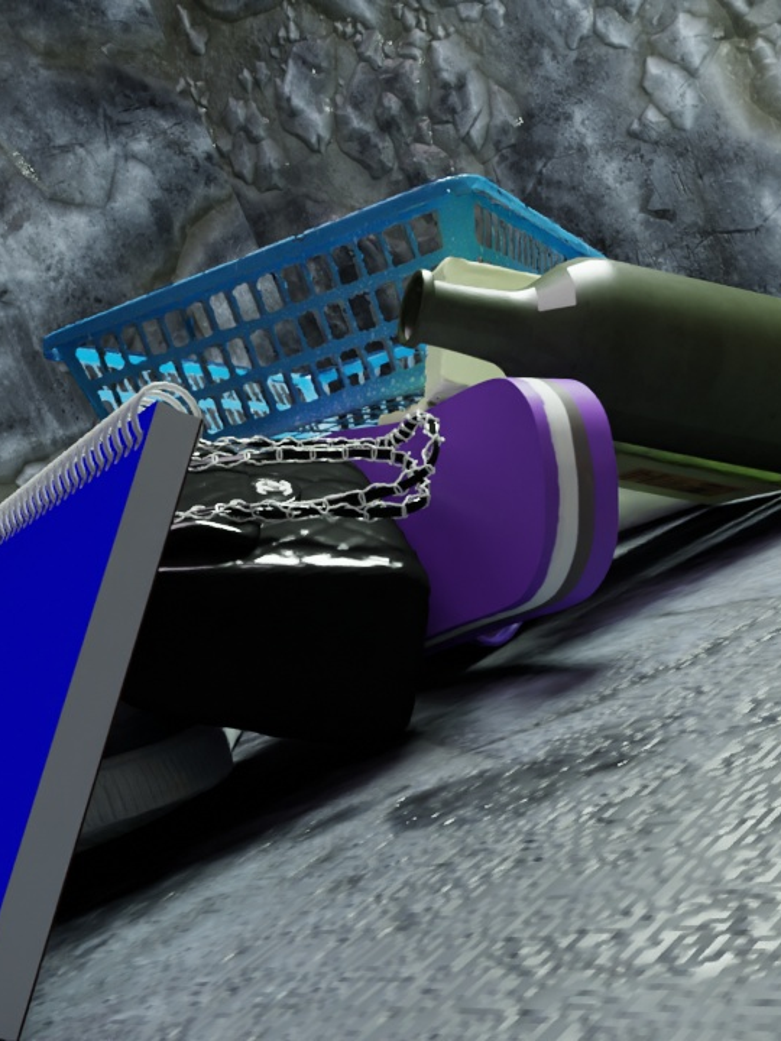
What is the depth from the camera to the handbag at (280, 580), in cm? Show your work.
Edge pixels: (280, 439), (280, 738)
Real span across the line of sight ≈ 11.2 cm
Span in the image = 738 - 439 = 299 px
Focal length ≈ 1330 px
Depth = focal length × real span / span in the image = 1330 × 11.2 / 299 = 49.8 cm
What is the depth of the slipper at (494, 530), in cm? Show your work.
Edge pixels: (489, 380), (489, 638)
Real span across the line of sight ≈ 11.0 cm
Span in the image = 638 - 380 = 258 px
Depth = focal length × real span / span in the image = 1330 × 11.0 / 258 = 56.7 cm
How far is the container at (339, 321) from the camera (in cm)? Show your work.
Edge pixels: (97, 414), (564, 229)
Real span across the line of sight ≈ 30.7 cm
Span in the image = √((564 - 97)² + (414 - 229)²) = 502 px
Depth = focal length × real span / span in the image = 1330 × 30.7 / 502 = 81.3 cm
